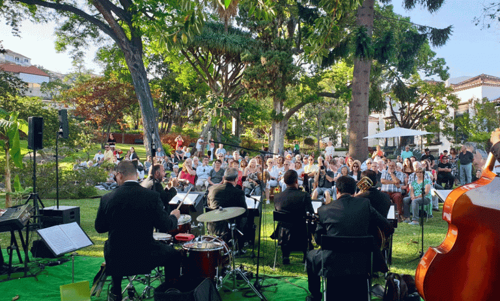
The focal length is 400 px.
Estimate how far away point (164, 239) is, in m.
5.266
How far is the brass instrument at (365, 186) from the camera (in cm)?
627.3
